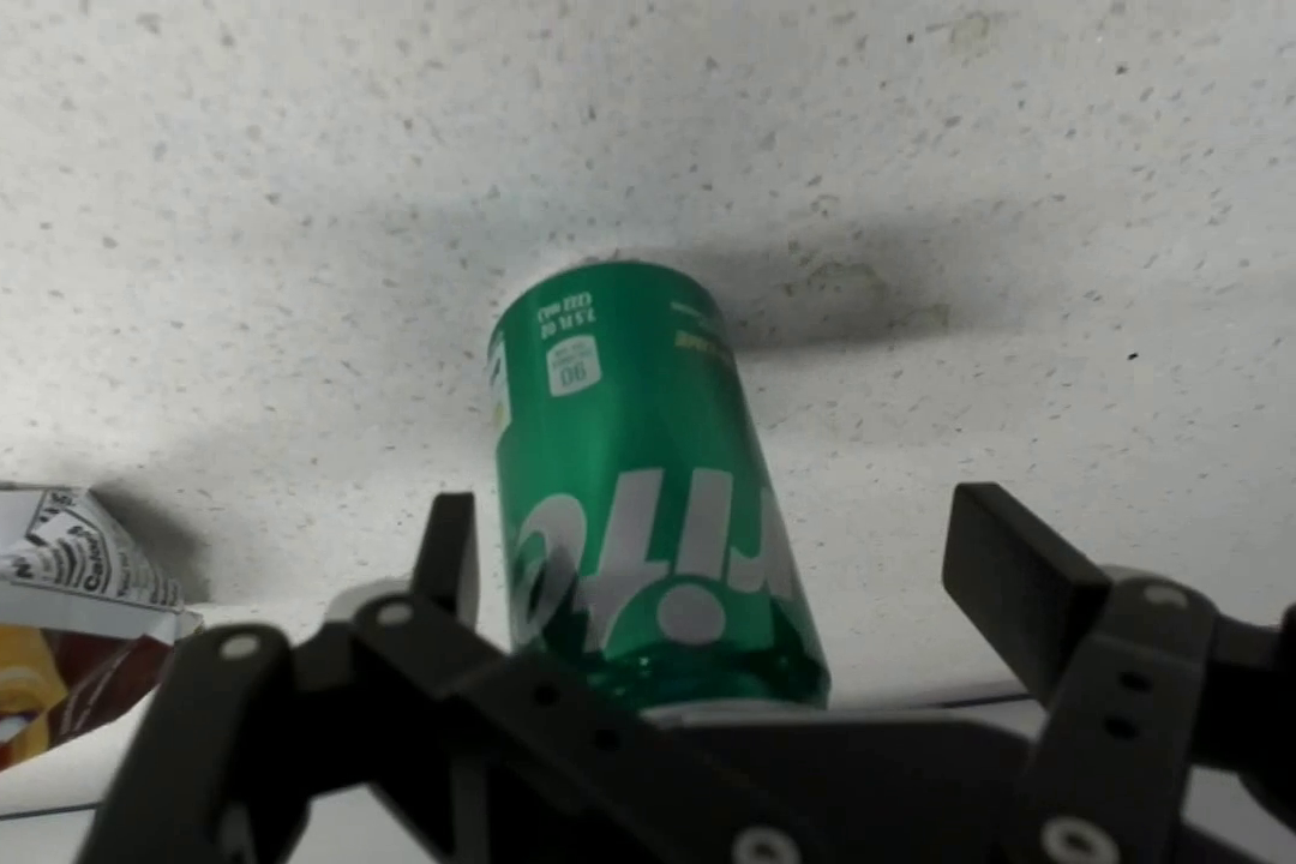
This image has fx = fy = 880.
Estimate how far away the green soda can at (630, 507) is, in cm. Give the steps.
Real span ≈ 5.4 cm
Opposite edges: (504, 545), (767, 466)
Apparent span = sqrt((767 - 504)^2 + (545 - 466)^2) = 275 px
Depth = focal length * real span / apparent span = 880 * 5.4 / 275 = 17.3 cm
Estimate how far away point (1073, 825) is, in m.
0.07
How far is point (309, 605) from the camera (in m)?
0.31
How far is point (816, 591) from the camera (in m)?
0.35
